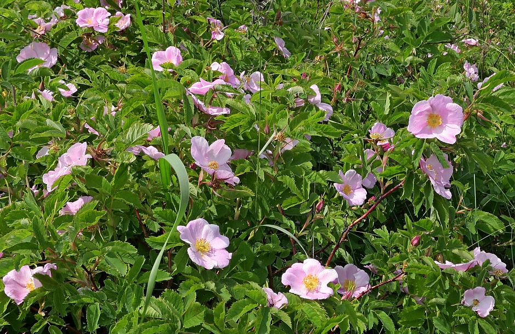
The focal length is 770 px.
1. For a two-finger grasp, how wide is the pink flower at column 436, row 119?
Roughly 56 mm
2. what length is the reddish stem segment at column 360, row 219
Roughly 127 mm
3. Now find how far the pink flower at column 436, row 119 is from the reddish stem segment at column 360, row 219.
Roughly 139 mm
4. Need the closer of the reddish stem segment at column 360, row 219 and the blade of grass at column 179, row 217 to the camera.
The blade of grass
